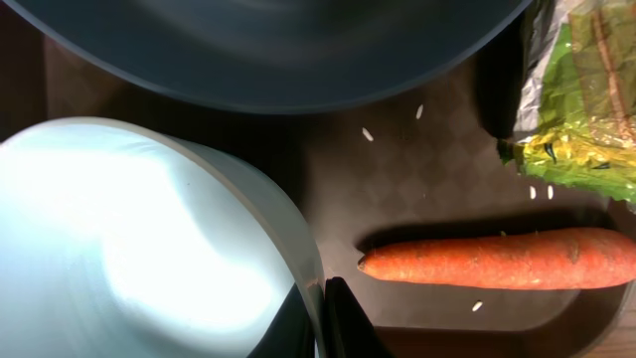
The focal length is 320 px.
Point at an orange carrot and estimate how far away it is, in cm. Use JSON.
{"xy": [568, 259], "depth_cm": 14.6}
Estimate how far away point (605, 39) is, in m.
0.093
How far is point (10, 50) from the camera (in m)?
0.126
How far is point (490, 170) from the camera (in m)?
0.158
